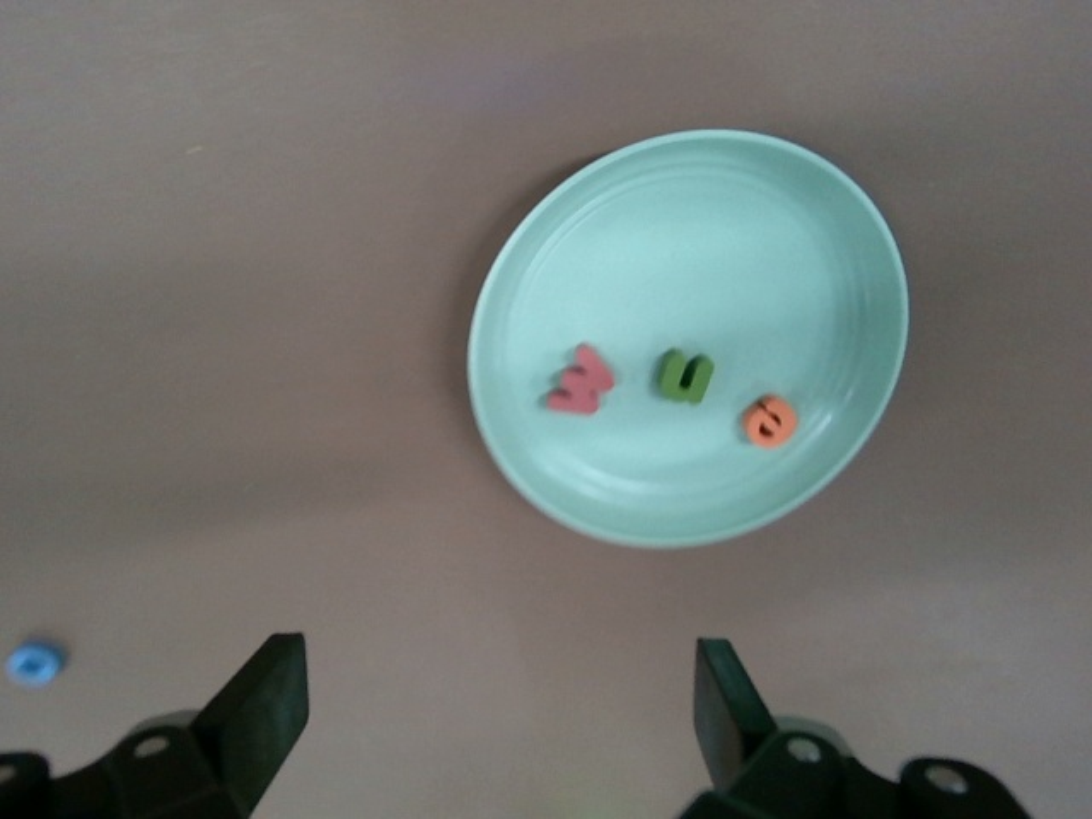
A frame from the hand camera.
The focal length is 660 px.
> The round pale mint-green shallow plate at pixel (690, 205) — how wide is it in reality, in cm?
19.7 cm
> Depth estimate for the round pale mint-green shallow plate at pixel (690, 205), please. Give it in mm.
286 mm
